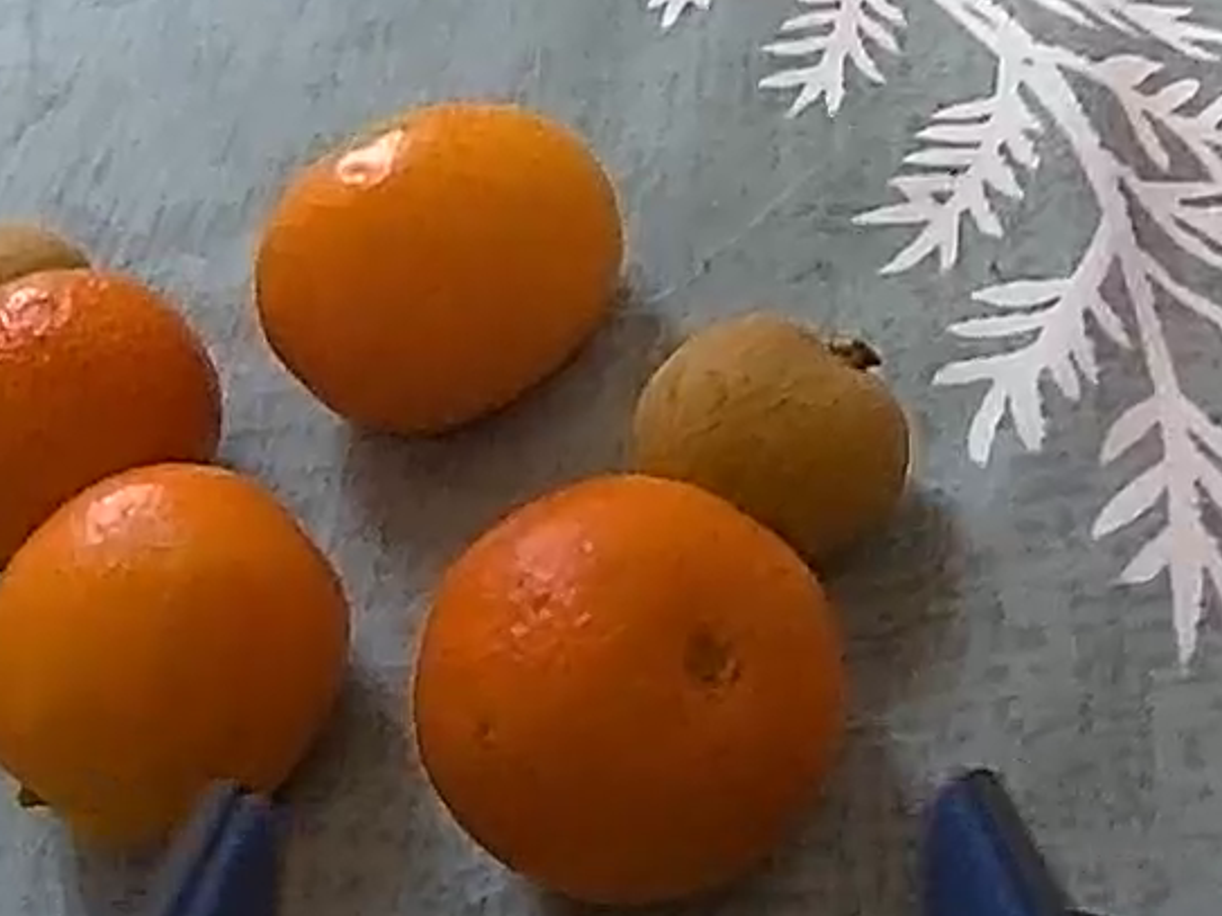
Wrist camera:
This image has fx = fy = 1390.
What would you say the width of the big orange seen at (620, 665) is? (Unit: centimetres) The big orange seen at (620, 665) measures 3.7 cm across.
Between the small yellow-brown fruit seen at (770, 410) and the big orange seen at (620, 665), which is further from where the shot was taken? Of the big orange seen at (620, 665) and the small yellow-brown fruit seen at (770, 410), the one with the larger depth is the small yellow-brown fruit.
